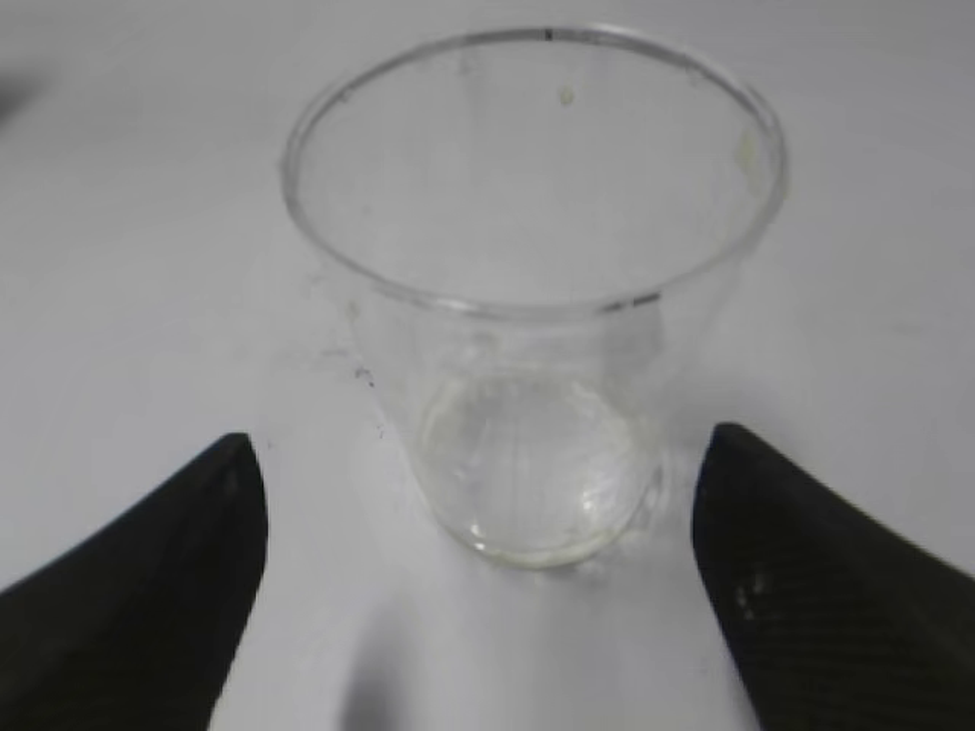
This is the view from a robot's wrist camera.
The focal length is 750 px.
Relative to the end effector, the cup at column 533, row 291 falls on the right.
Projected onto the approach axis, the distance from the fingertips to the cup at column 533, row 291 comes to 9.7 cm.
